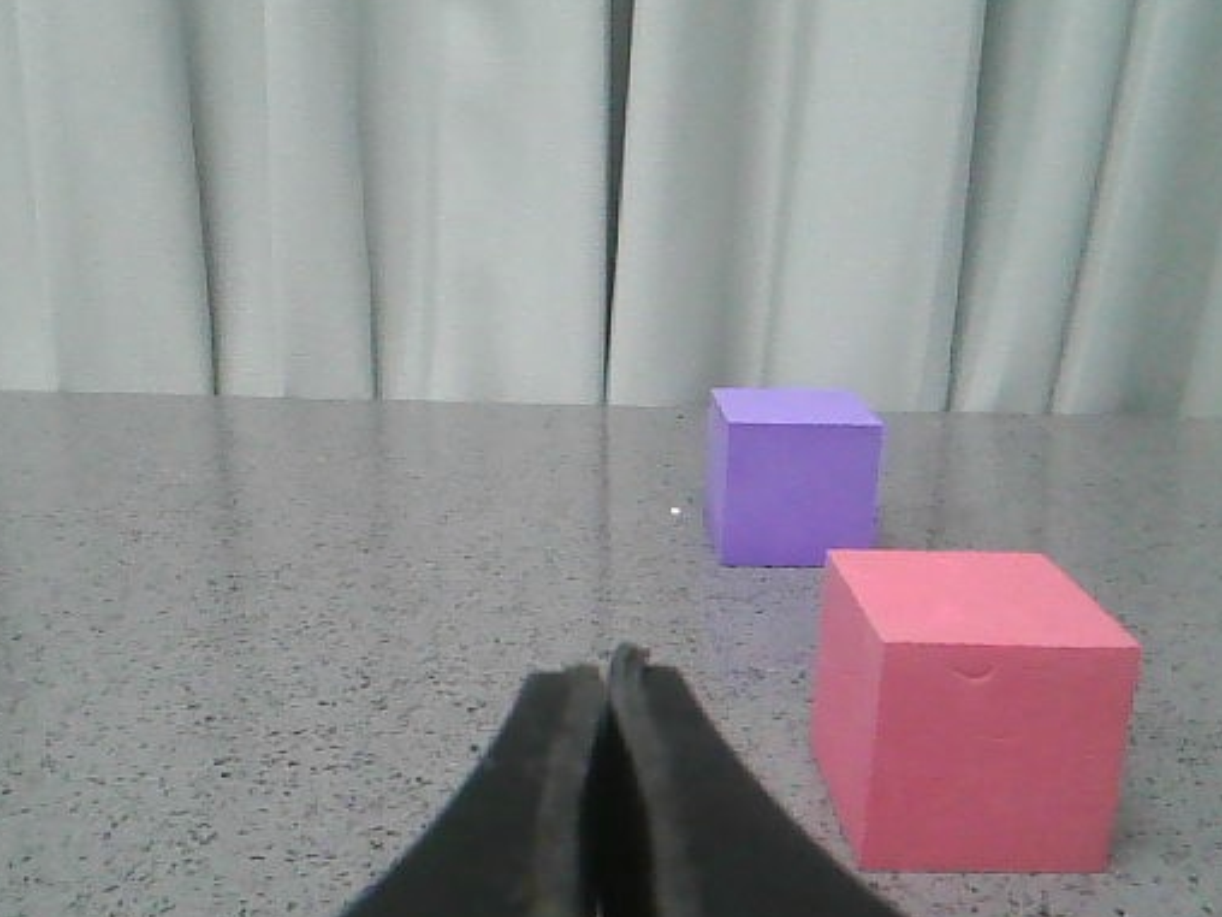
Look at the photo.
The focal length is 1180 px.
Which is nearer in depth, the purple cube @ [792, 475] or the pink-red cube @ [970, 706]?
The pink-red cube.
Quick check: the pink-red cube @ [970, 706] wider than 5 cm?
Yes.
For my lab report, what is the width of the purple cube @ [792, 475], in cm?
6.7 cm, roughly.
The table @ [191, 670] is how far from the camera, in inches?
14.9 in, roughly.
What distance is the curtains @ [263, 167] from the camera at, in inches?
It's about 26.9 in away.
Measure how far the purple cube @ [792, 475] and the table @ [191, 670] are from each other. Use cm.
Around 23.1 cm, point to point.
